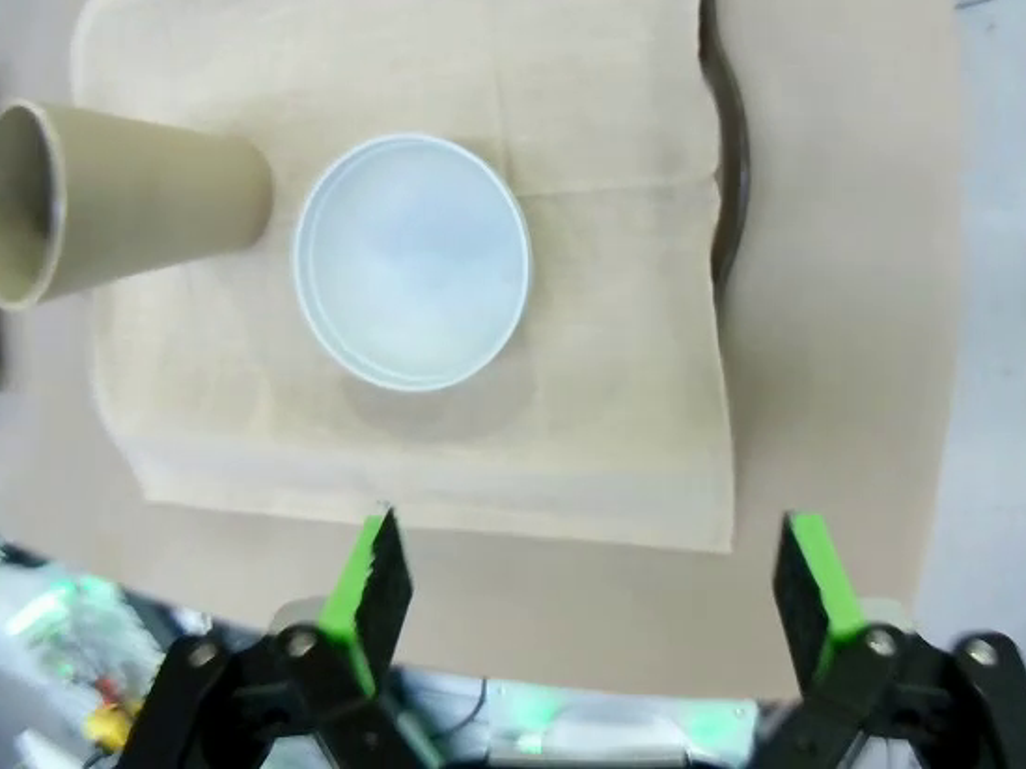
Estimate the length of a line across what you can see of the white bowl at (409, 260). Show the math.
Physical span: about 11.4 cm
Edges: (412, 135), (412, 391)
Span in the image = 391 - 135 = 256 px
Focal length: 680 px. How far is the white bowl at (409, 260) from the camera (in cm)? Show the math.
Depth = focal length * physical span / span in the image = 680 * 11.4 / 256 = 30.3 cm
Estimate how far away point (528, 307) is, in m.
0.332
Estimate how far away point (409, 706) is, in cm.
59.3
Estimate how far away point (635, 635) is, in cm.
36.5
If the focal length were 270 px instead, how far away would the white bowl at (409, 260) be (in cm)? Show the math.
Depth = focal length * physical span / span in the image = 270 * 11.4 / 256 = 12.0 cm
